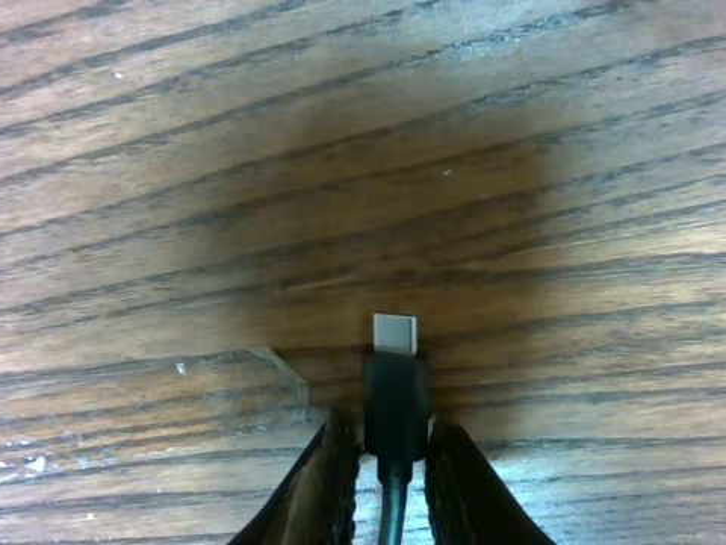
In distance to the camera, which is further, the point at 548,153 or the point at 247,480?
the point at 247,480

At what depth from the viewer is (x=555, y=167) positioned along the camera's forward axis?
0.263 ft

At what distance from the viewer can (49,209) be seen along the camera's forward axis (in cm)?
9.4

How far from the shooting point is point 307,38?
3.16 inches

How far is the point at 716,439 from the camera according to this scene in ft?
0.29

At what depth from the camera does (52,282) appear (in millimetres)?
98

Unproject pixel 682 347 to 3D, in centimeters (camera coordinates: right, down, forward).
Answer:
(5.9, 1.4, 8.5)

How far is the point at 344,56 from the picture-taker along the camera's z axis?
8.0 cm

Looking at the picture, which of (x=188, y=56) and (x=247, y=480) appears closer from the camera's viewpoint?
(x=188, y=56)

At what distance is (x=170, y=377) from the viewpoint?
0.10m

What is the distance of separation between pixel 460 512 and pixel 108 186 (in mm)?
80

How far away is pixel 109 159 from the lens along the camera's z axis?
9.0cm

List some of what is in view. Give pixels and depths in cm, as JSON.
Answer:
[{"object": "black charger", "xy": [398, 397], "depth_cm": 8.9}]

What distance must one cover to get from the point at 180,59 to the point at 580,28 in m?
0.07

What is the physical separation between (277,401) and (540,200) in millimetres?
63

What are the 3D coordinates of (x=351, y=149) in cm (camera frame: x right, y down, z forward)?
(-0.2, -2.1, 8.4)

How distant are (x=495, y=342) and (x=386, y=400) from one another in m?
0.02
